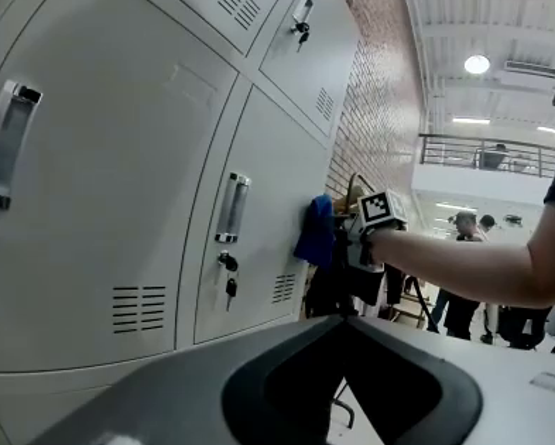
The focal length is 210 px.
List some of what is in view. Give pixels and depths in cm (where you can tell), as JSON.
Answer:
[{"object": "door", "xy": [105, 197]}, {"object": "cloth", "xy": [317, 230], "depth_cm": 48.9}]

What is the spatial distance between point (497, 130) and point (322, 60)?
6435mm

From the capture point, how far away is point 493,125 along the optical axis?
3.358m

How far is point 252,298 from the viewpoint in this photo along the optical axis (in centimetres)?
40.1

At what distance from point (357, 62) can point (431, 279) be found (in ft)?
6.385

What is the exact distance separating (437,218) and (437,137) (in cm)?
221.6

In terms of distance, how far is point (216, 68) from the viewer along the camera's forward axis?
0.885 feet

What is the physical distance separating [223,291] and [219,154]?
0.692 ft

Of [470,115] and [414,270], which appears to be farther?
[470,115]

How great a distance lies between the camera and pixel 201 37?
0.784ft

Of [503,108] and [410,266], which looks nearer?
[410,266]

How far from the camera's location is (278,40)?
1.083 ft

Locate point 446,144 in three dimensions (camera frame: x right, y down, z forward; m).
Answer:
(4.271, -2.083, 4.148)

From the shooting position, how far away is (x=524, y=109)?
95.80 inches

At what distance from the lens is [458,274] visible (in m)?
0.256

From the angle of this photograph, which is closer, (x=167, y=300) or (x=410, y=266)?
(x=167, y=300)

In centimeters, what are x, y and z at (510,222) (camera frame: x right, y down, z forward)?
(542.8, 4.9, 311.2)

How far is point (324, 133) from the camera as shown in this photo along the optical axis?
19.40 inches
